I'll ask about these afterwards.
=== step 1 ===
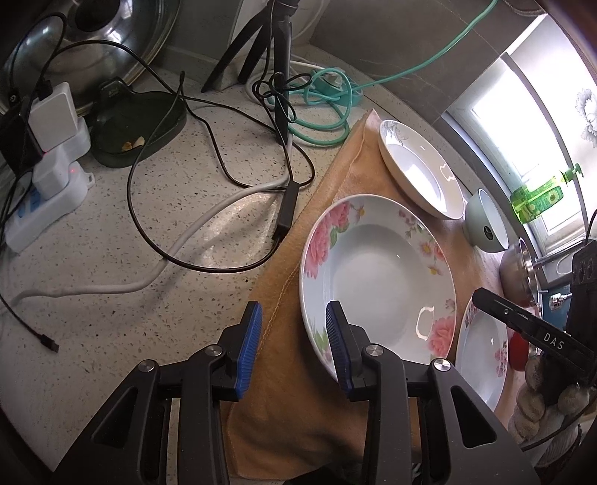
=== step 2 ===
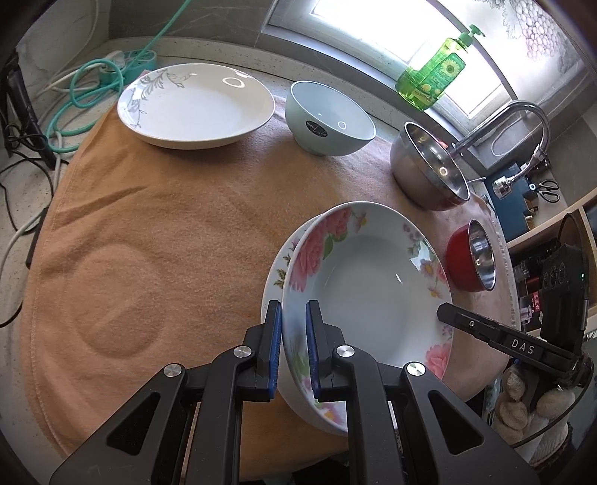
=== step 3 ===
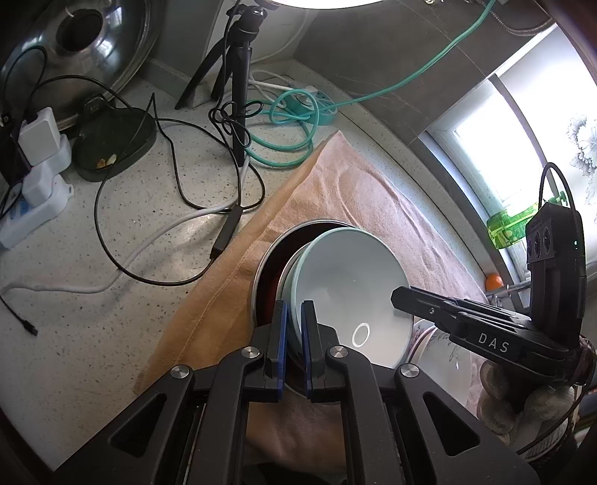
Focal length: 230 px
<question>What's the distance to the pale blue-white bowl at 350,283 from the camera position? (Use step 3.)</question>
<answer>Seen from the camera, the pale blue-white bowl at 350,283 lies at a depth of 17.9 centimetres.</answer>
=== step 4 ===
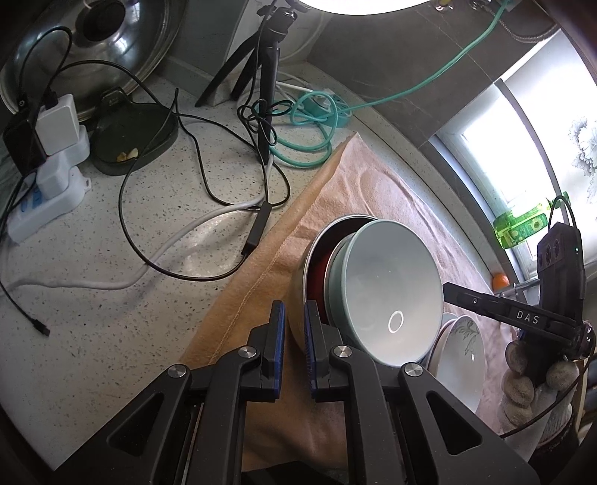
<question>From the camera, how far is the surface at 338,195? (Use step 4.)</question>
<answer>The surface at 338,195 is at a depth of 27.4 centimetres.</answer>
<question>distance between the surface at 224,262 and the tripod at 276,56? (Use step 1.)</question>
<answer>The actual distance between the surface at 224,262 and the tripod at 276,56 is close to 22.3 centimetres.</answer>
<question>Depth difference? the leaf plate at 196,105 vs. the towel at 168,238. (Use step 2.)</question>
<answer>The depth of the leaf plate at 196,105 exceeds that of the towel at 168,238 by 6.1 centimetres.</answer>
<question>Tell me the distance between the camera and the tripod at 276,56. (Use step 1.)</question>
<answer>The camera's distance to the tripod at 276,56 comes out to 18.3 centimetres.</answer>
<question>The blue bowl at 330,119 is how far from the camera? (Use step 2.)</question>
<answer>The estimated depth of the blue bowl at 330,119 from the camera is 25.3 centimetres.</answer>
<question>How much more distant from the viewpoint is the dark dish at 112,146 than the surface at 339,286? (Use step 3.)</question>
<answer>The depth offset of the dark dish at 112,146 relative to the surface at 339,286 is 2.9 centimetres.</answer>
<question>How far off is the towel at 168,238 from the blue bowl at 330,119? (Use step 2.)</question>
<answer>Measured point to point, the blue bowl at 330,119 and the towel at 168,238 are 23.0 centimetres apart.</answer>
